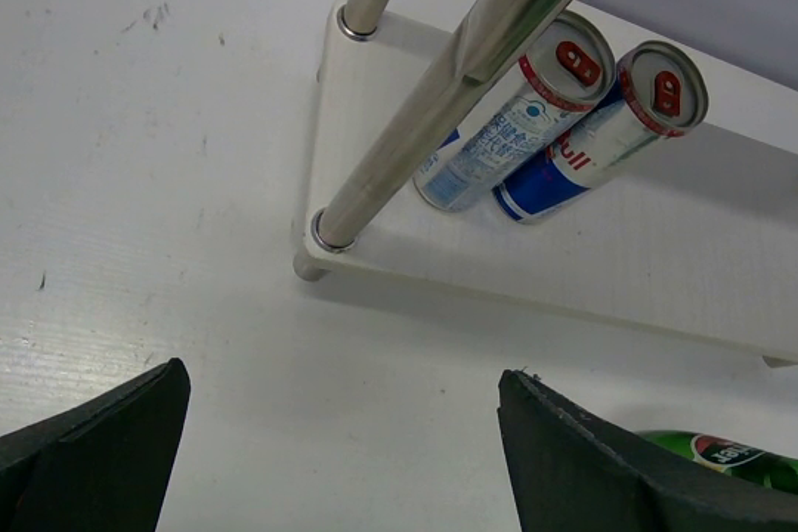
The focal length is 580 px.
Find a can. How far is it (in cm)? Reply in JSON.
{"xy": [565, 74], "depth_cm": 27.4}
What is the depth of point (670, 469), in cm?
8.3
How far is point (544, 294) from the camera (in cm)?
39.9
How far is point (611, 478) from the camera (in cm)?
8.2
